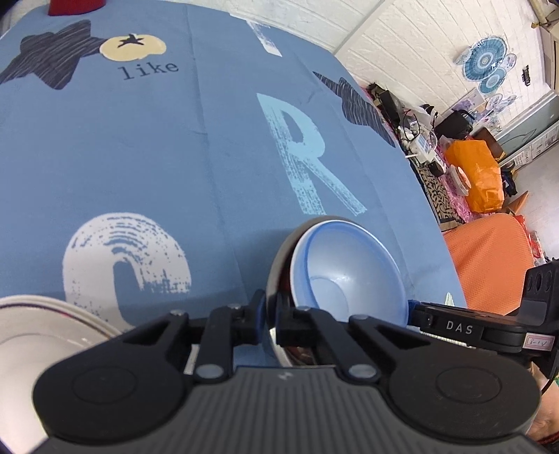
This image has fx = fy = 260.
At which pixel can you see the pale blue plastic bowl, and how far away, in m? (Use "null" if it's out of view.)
[350, 276], 0.203m
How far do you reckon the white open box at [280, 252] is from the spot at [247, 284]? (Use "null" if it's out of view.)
null
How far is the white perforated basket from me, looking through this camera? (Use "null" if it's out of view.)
null
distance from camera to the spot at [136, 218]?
Roughly 0.187m.
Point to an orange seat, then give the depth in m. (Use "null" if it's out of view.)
[488, 265], 0.717m
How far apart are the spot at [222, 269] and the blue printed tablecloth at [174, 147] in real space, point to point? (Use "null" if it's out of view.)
About 0.133m.
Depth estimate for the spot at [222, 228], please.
Depth: 0.228m.
